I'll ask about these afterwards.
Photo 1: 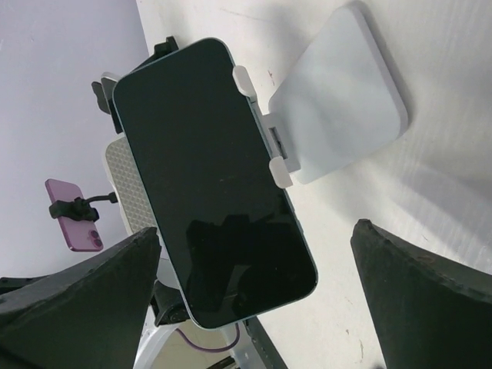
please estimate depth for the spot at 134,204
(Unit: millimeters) 195 mm
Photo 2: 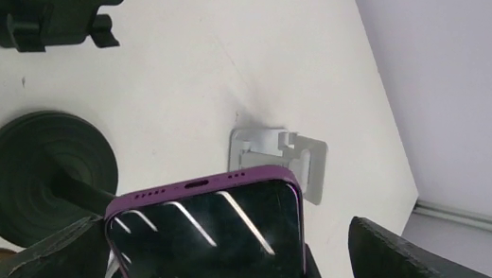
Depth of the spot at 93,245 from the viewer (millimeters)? 127 mm
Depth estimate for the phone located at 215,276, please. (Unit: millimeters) 141 mm
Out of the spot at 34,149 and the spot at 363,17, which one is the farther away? the spot at 363,17
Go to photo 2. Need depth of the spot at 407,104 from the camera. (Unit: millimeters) 777 mm
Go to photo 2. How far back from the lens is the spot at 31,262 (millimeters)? 93 mm
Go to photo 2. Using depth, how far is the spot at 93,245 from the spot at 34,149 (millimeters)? 212 mm
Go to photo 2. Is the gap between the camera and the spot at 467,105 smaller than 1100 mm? yes
